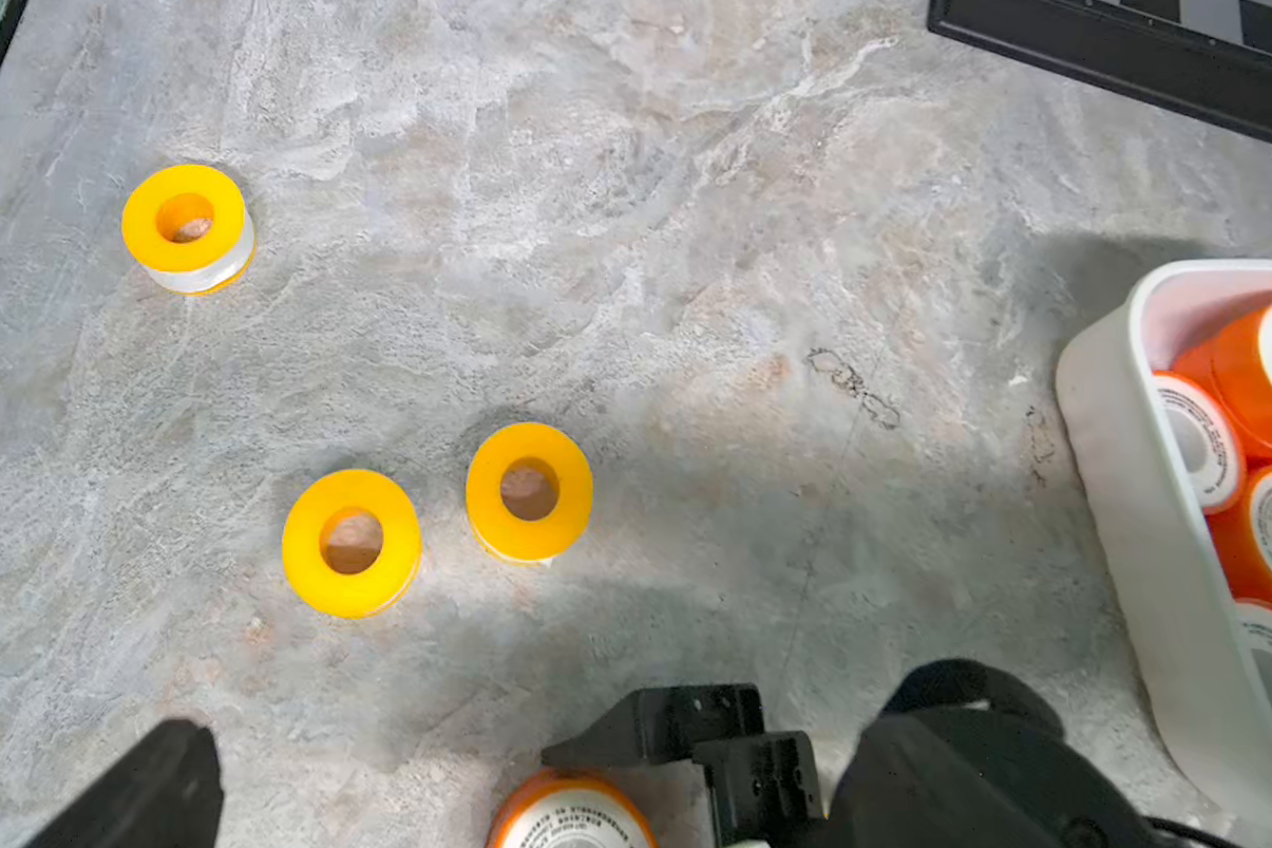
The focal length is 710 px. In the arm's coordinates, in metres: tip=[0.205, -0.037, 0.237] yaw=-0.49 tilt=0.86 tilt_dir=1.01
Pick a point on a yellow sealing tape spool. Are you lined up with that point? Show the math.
Yellow sealing tape spool: pixel (530, 449)
Going straight down, the gripper lands at: (490, 676)
Error right in the picture ~ 0.016 m
Error up in the picture ~ 0.093 m
Picture right, in the arm's axes = (cos(yaw), sin(yaw)) = (cos(-0.49), sin(-0.49)) = (0.882, -0.471)
Picture up, in the arm's axes = (-sin(yaw), cos(yaw)) = (0.471, 0.882)
Move = error right * picture right + error up * picture up = 0.016 * (0.882, -0.471) + 0.093 * (0.471, 0.882) = (0.058, 0.074) m
New position = tip + move = (0.205, -0.037) + (0.058, 0.074) = (0.263, 0.037) m
Length of the move = sqrt(0.058**2 + 0.074**2) = 0.094 m
Lined up (within 0.02 m)? 0.094 >= 0.02, so no
